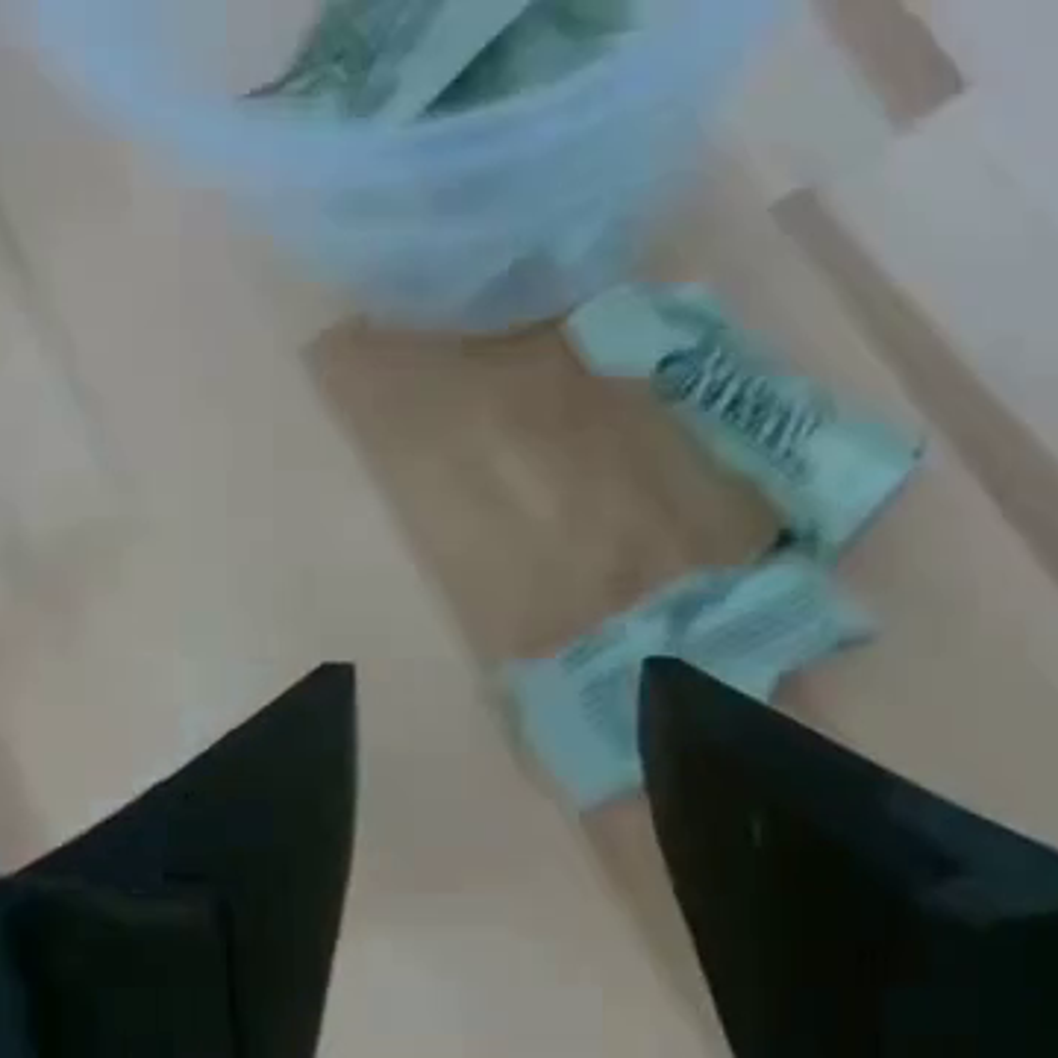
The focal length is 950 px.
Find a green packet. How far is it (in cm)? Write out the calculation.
Position in the image: (830, 459)
Edge pixels: (616, 288), (880, 508)
Span in pixels = sqrt((880 - 616)^2 + (508 - 288)^2) = 344 px
Actual span ≈ 6.3 cm
Distance = focal length * actual span / span in pixels = 950 * 6.3 / 344 = 17.4 cm
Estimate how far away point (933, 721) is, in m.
0.169
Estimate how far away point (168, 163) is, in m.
0.213
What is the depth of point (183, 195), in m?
0.210
